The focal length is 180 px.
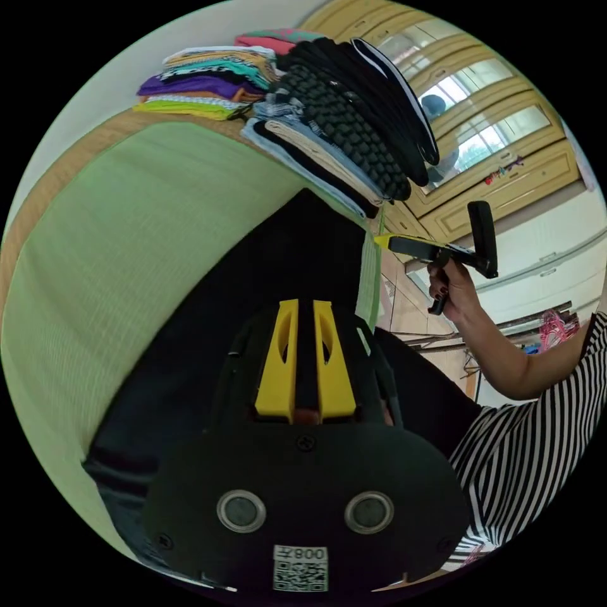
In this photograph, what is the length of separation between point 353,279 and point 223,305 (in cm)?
23.3

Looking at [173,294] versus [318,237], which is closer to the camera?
[173,294]

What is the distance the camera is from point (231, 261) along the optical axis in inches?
9.61

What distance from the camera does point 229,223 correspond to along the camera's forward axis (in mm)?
259

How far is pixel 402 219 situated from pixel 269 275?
151.3 centimetres

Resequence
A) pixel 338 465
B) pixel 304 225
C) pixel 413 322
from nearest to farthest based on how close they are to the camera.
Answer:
pixel 338 465 < pixel 304 225 < pixel 413 322

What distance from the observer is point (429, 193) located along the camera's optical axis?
3.188 ft

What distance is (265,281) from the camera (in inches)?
10.14

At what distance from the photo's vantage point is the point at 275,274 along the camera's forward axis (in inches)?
10.52

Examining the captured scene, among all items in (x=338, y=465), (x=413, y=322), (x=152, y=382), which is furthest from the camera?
(x=413, y=322)

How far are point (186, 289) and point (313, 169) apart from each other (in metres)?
0.391

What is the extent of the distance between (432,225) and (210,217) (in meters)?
1.632

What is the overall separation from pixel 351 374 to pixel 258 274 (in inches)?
8.59

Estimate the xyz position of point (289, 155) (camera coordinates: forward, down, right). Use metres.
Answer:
(0.346, -0.381, -0.043)

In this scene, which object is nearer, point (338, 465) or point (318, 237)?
point (338, 465)

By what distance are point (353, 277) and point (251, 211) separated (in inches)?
8.78

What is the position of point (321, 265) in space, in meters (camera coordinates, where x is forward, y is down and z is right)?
(0.308, -0.078, 0.025)

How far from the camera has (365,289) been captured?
343 mm

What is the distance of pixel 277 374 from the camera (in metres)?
0.075

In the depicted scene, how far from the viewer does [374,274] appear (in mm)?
370

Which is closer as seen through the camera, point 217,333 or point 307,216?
point 217,333

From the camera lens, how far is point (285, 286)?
267mm

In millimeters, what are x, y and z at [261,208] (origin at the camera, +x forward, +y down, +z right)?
(295, -187, -84)
